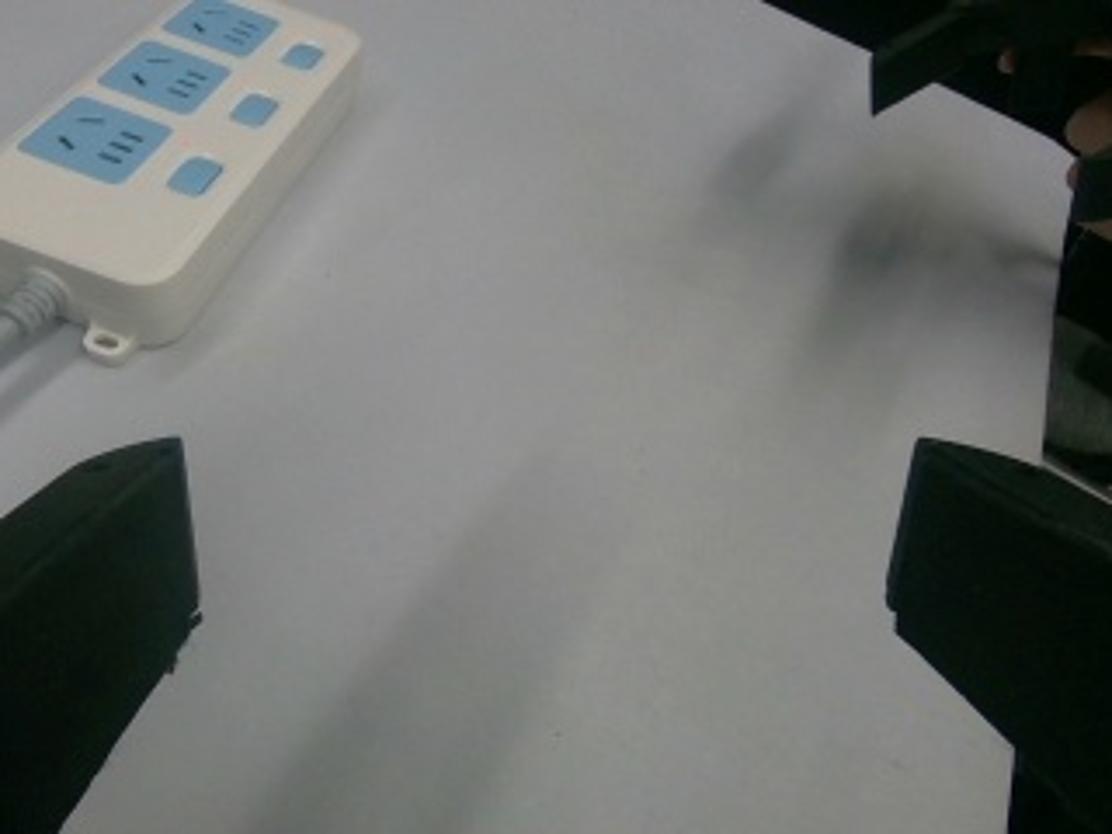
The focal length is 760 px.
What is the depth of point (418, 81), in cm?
34.8
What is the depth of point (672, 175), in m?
0.349
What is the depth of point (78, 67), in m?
0.301
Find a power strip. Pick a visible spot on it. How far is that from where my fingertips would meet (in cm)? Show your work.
Where the fingertips would meet: pixel (537, 467), depth ≈ 11.4 cm
Power strip: pixel (123, 199), depth ≈ 22.5 cm
Ahead = object depth - fingertip depth = 22.5 - 11.4 = 11.1 cm
Right of the fingertips ≈ -11.4 cm
Down from the fingertips ≈ -7.3 cm
Total distance = √(ahead² + right² + down²) = √(11.1² + (-11.4)² + (-7.3)²) = 17.5 cm
